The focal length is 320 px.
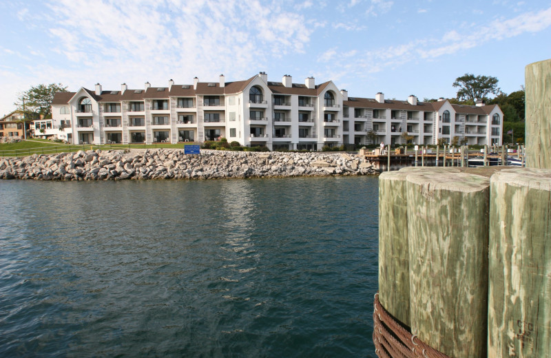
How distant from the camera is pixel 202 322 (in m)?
7.73

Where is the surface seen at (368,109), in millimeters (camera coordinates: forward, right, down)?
(69750, 19989, -15084)

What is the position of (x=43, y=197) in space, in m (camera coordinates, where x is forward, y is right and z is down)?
(27.19, -19.49, 1.54)

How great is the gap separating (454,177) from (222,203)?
21.5 m

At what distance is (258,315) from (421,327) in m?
6.09

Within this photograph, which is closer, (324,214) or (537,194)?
(537,194)

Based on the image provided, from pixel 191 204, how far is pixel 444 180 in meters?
22.0

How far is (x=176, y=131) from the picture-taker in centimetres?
6322

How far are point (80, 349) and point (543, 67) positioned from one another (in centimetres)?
864

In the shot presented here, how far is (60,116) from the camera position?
2677 inches

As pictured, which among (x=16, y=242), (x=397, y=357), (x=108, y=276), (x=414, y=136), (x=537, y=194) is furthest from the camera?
(x=414, y=136)

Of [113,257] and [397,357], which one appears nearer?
[397,357]

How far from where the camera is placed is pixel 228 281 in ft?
32.5

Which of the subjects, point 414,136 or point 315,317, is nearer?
point 315,317

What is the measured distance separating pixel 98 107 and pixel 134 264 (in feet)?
214

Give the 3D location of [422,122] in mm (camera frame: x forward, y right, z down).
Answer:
(74312, 33805, -13063)

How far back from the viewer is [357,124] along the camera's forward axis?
70.5m

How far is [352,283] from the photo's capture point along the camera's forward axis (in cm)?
977

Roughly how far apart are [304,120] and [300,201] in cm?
4342

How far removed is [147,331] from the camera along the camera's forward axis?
7.34m

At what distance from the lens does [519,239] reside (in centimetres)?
192

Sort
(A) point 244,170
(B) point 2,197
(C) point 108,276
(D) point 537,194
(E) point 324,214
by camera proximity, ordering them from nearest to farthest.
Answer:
(D) point 537,194
(C) point 108,276
(E) point 324,214
(B) point 2,197
(A) point 244,170

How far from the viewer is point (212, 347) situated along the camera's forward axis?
269 inches
